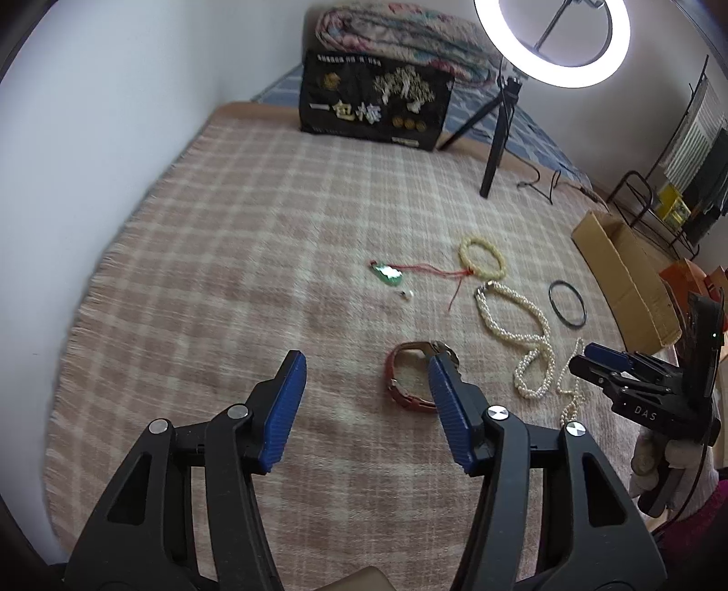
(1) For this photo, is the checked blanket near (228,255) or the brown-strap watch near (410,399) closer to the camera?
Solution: brown-strap watch
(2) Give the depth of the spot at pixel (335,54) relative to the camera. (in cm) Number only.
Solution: 31.1
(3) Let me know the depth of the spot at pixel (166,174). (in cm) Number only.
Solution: 29.6
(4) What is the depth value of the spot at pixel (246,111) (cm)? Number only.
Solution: 41.1
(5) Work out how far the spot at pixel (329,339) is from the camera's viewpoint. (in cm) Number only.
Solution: 22.3
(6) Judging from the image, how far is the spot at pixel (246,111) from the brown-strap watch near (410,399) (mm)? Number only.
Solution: 524
